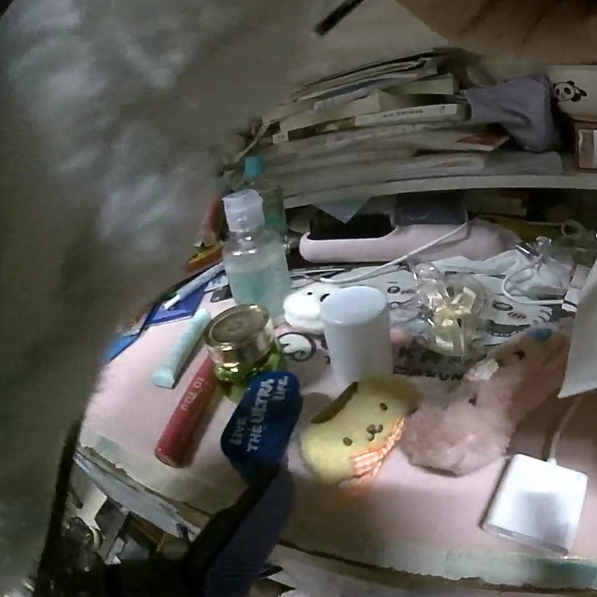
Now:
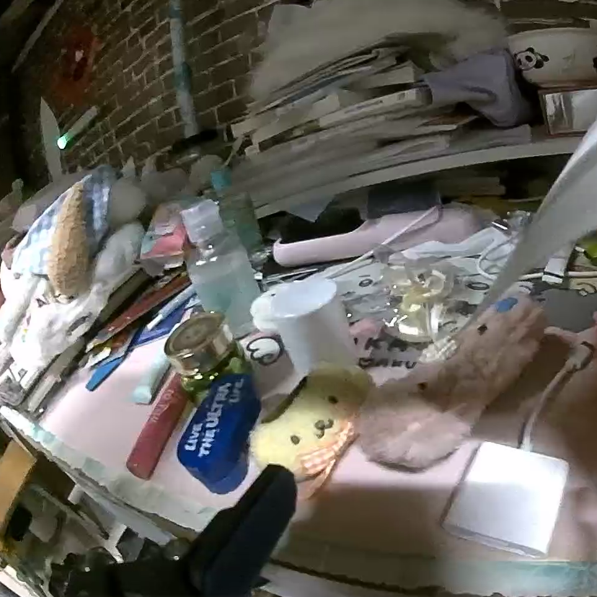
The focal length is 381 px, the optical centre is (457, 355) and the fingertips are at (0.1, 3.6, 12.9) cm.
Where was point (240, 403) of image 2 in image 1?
[285, 401]
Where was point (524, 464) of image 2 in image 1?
[554, 475]
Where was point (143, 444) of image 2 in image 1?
[172, 431]
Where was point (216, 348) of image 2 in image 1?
[258, 344]
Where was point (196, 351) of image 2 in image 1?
[238, 346]
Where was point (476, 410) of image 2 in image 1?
[512, 426]
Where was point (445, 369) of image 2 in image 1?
[490, 389]
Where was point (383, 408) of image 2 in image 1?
[440, 420]
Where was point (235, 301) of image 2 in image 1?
[268, 294]
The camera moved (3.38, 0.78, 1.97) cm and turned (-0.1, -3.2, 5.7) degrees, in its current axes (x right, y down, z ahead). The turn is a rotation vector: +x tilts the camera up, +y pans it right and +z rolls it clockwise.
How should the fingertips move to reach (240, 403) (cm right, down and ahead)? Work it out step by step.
Same point in image 1: (285, 401)
Lens distortion: too large to triangulate
Depth ≈ 16.9 cm
Right of the camera ≈ -11.0 cm
Down from the camera ≈ 2.4 cm
From the fingertips = (right, down, depth) − fingertips = (-11.0, 2.4, 16.9) − (0.1, 3.6, 12.9) = (-11.1, -1.2, 4.0) cm
Between the fingers? no
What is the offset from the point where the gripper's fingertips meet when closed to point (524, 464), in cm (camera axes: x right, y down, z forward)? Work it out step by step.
Same point in image 1: (554, 475)
Lens distortion: small
Without the rotation = (554, 475) rotated by (0.1, 3.2, -5.7) degrees = (589, 465)
Parallax in x = 589 − 524 = 65 px
Pixels from centre = 589 − 457 = 132 px
Depth = (focal length × move right − pixels from centre × move ahead) / parallax = (381 × 3.38 − 132 × 1.97) / 65 = (1287.78 − 260.04) / 65 = 1027.74 / 65 = 15.8 cm
Right of the camera ≈ 2.9 cm
Down from the camera ≈ 4.7 cm
From the fingertips = (right, down, depth) − fingertips = (2.9, 4.7, 15.8) − (0.1, 3.6, 12.9) = (2.8, 1.1, 2.9) cm
Between the fingers? no
